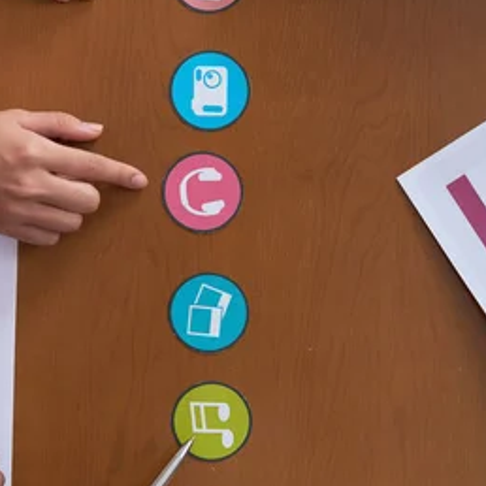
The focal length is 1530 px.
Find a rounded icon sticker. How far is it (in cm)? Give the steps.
Pixel: (202, 193)
Edge pixels: (162, 189), (242, 194)
Size in the image = √((242 - 162)² + (194 - 189)²) = 80 px
True size ≈ 5.1 cm
Depth = focal length × true size / size in the image = 1530 × 5.1 / 80 = 97.5 cm
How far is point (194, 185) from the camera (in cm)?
98.2
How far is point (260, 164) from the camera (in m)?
0.983
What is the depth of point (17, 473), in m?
0.972
